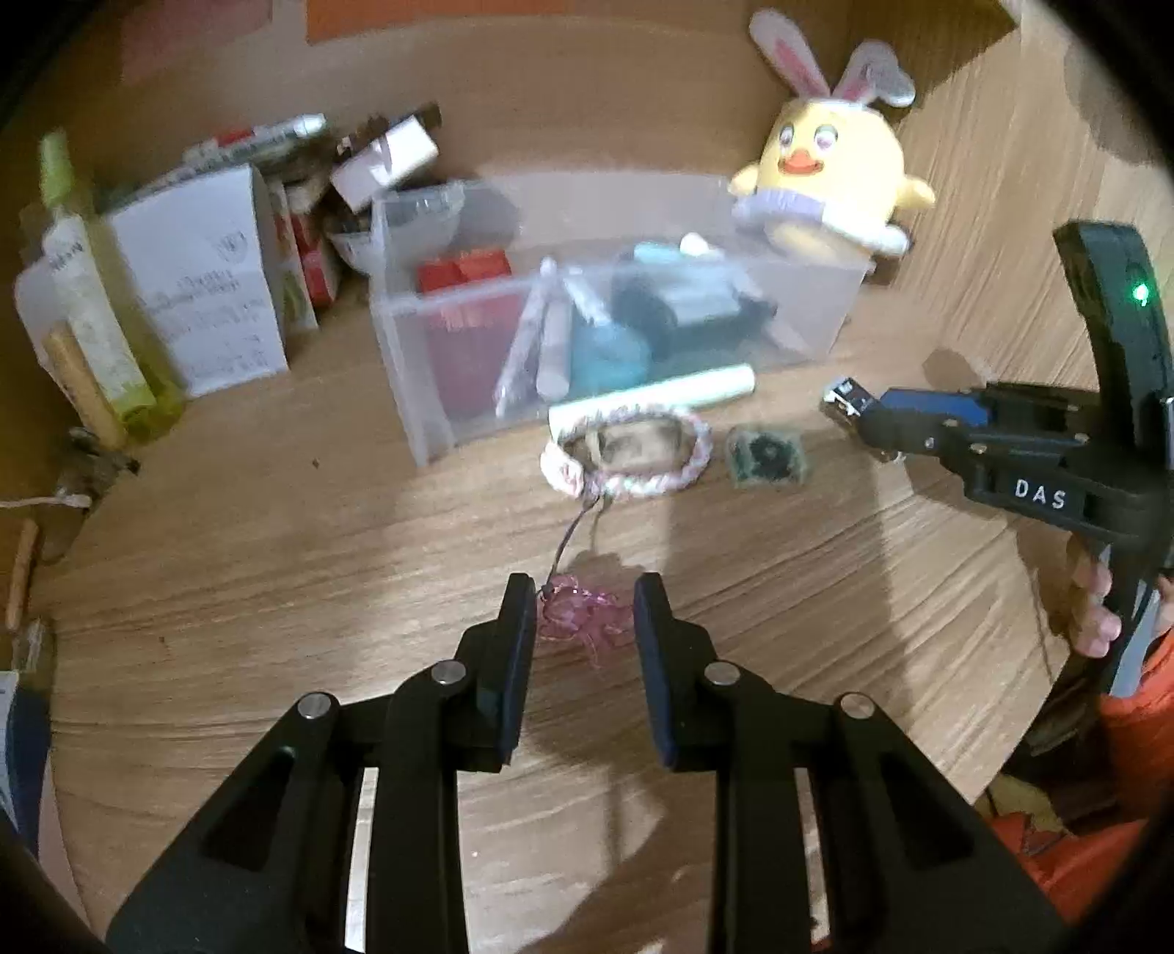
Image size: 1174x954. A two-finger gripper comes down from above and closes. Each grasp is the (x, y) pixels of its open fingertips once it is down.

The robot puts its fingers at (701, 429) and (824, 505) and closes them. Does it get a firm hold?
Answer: No

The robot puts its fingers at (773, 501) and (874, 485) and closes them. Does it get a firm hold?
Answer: No

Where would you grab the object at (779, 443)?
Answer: [[701, 467], [819, 466]]

